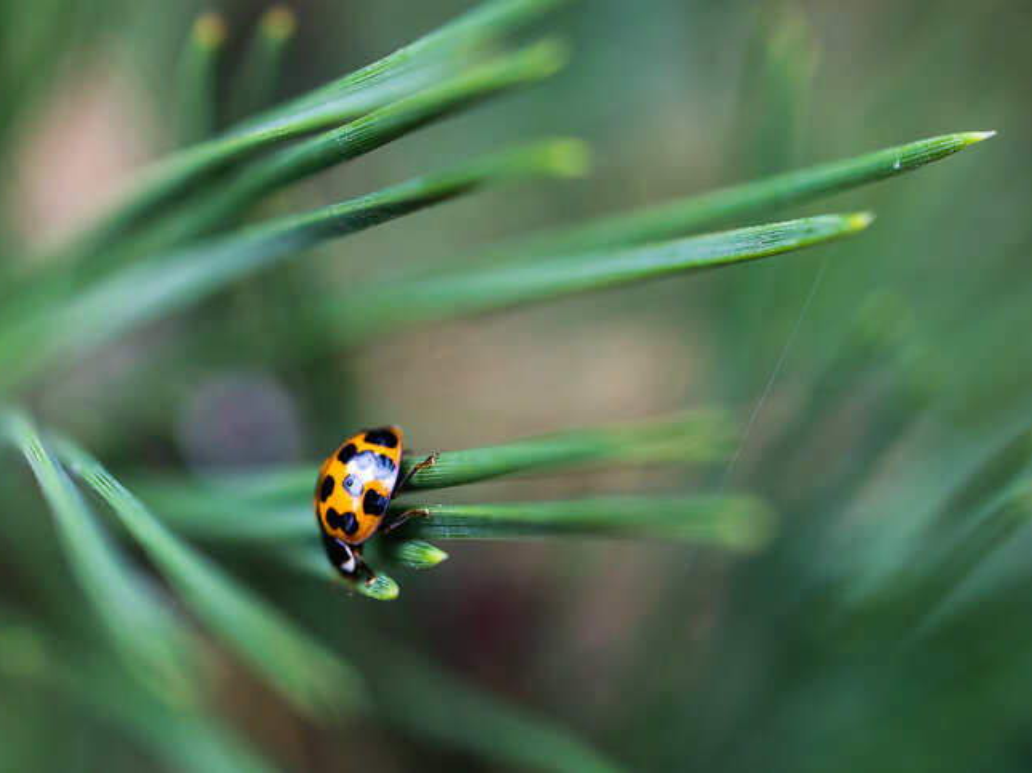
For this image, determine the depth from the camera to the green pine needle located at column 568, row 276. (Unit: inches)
2.5
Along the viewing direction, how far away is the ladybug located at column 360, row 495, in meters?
0.063
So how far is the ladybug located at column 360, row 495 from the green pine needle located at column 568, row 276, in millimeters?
13
